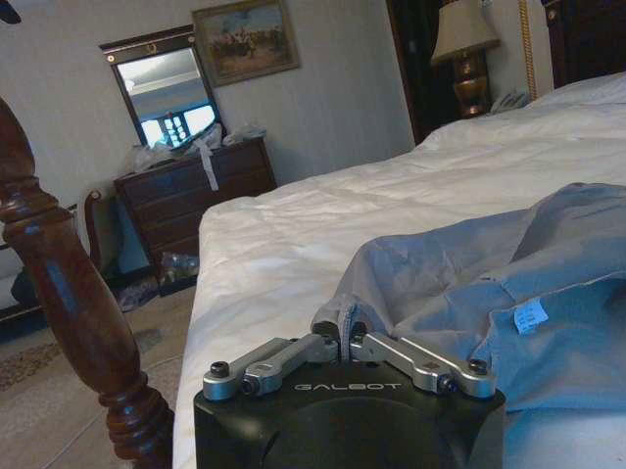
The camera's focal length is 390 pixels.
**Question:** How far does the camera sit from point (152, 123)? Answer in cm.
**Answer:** 328 cm

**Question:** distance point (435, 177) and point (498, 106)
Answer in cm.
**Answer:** 165 cm

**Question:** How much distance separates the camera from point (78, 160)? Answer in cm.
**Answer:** 322 cm

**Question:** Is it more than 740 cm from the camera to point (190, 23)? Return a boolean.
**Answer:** false

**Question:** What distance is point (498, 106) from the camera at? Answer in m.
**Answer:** 2.38 m

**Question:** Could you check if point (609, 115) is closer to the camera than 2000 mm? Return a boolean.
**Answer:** true

